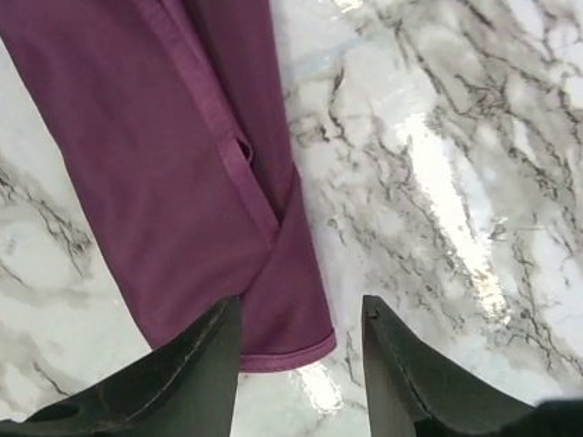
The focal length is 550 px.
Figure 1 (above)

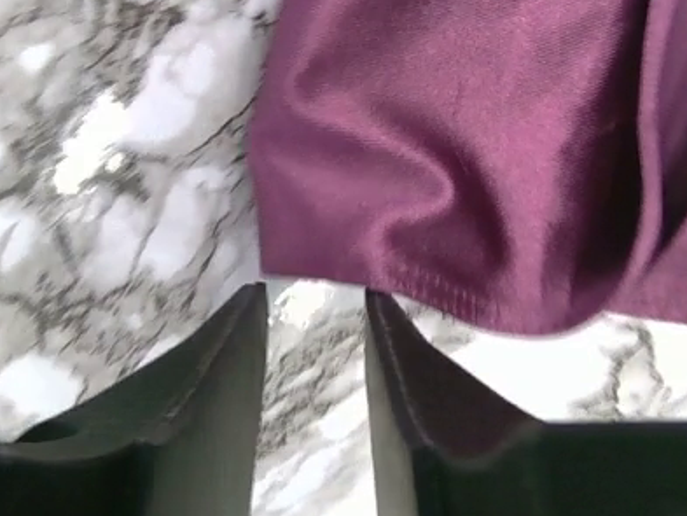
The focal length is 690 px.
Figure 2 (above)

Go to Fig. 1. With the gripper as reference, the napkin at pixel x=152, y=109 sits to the left.
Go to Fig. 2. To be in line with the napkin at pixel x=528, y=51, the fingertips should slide 5.0 cm to the right.
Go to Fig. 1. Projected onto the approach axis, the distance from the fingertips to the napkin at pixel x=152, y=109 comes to 8.4 cm.
